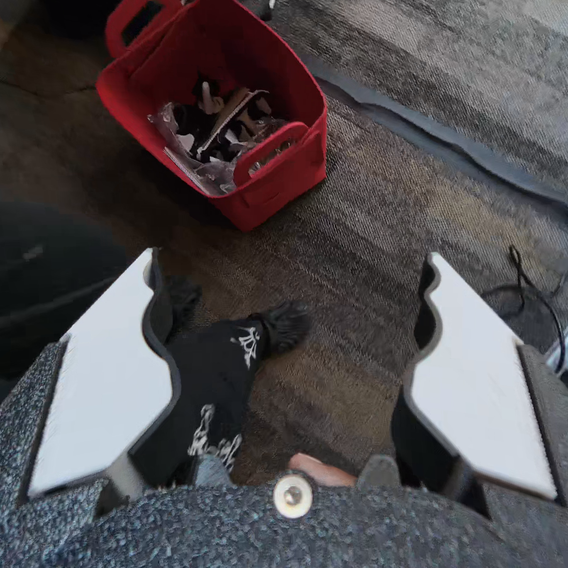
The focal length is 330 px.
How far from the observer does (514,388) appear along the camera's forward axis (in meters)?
0.073

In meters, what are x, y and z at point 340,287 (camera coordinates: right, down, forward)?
(0.151, 0.006, 0.892)

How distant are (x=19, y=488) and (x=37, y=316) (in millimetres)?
230

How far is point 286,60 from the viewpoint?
27.68 inches

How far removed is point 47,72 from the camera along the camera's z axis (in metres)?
1.031

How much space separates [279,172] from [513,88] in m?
0.713

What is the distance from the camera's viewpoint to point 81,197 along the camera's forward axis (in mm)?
990

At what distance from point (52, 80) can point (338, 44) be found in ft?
2.832

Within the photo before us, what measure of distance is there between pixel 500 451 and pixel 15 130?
4.530ft

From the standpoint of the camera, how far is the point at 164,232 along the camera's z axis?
0.956 meters

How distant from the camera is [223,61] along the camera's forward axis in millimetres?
892

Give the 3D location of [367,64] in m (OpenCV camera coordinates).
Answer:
(0.235, -0.619, 0.927)

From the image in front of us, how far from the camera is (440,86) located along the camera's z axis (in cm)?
90.0

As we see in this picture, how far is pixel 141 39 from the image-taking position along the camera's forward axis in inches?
28.43

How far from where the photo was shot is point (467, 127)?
2.898ft

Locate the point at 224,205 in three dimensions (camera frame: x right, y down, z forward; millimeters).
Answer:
(-124, -168, 706)
